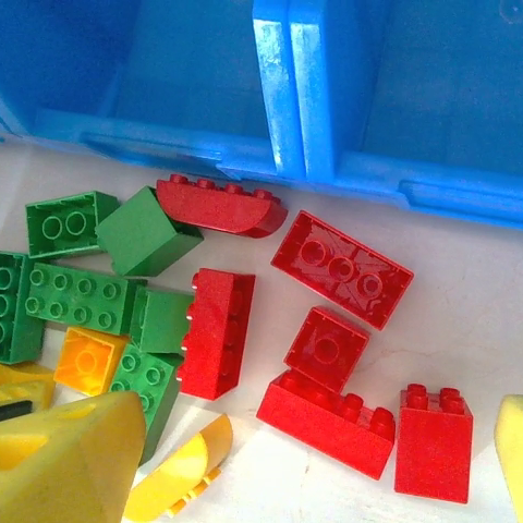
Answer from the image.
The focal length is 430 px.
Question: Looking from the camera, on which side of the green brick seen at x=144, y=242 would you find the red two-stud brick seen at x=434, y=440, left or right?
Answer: right

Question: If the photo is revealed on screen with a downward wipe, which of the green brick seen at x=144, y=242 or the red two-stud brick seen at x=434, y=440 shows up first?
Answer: the green brick

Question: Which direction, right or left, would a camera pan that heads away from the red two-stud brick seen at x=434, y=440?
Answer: left

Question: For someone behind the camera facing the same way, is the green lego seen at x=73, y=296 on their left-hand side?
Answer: yes

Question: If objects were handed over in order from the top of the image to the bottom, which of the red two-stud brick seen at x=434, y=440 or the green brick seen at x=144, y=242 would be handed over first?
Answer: the green brick

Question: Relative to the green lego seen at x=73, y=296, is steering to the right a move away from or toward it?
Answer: away from

